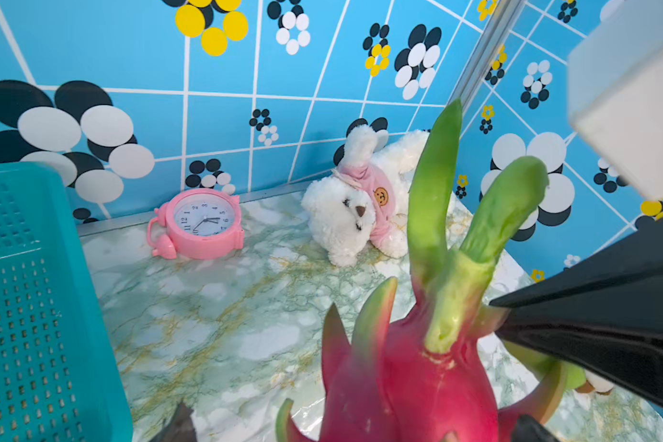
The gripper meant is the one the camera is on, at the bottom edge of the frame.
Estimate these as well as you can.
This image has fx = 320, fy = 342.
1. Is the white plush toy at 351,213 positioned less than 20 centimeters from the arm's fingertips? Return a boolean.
False
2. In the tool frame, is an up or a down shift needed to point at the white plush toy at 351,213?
Down
